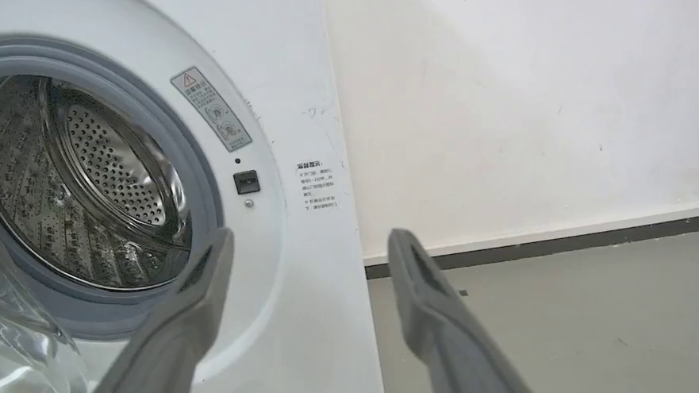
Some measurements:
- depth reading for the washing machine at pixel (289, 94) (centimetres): 32.1
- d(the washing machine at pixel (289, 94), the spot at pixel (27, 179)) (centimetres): 57.6
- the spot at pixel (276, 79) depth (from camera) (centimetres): 31.6
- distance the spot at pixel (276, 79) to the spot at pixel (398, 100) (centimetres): 52.1
